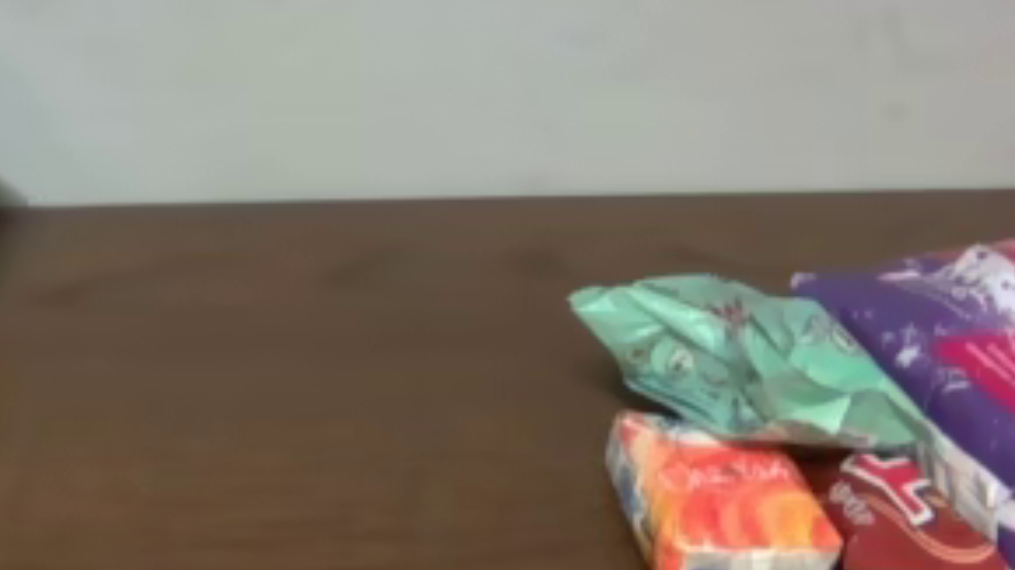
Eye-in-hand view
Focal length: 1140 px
Input: Along the camera's axes, how far is it from the red packet @ (911, 547) to the small orange packet @ (719, 501) in each of left/right, up/down and forward/back? (in cm) Count right and down and forward as positive. Answer in JSON.
Output: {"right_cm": -5.6, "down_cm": -1.3, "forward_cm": 0.7}
Input: Quick one: in the image, is the green packet @ (733, 354) right of the red packet @ (911, 547) or left of it? Answer in JSON.
Output: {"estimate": "left"}
Input: For moving the green packet @ (733, 354) to the small orange packet @ (719, 501), state the direction in the image: up or down. Answer in JSON.
Output: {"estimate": "down"}
